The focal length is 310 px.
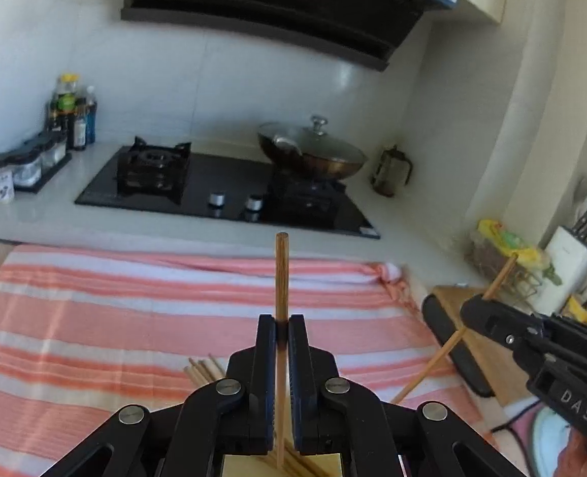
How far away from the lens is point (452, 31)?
82.3 centimetres

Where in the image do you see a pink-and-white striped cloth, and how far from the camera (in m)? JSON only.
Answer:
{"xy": [103, 340], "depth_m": 0.382}

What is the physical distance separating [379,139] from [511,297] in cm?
75.2

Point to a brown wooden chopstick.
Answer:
(281, 274)

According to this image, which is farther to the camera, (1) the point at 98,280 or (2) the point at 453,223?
(2) the point at 453,223

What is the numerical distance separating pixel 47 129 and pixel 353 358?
39.75 inches

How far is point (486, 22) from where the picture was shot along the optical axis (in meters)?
0.650

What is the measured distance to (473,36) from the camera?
737 mm

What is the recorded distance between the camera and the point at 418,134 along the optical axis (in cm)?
103.5

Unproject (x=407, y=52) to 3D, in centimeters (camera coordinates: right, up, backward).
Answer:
(44.0, 70.3, -98.4)

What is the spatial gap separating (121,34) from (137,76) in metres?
0.167

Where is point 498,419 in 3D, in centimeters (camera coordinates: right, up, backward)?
(35.2, -30.0, -37.9)

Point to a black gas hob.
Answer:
[225, 193]

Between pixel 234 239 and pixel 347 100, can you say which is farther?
pixel 347 100

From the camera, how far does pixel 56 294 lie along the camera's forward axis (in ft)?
1.354

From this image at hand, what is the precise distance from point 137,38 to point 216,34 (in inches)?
10.19

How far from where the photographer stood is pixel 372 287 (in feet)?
2.234

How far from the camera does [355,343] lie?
530mm

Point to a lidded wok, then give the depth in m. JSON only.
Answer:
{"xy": [312, 152], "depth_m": 0.718}

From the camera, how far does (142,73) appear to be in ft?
2.746

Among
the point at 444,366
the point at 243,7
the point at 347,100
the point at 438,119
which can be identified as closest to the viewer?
the point at 444,366
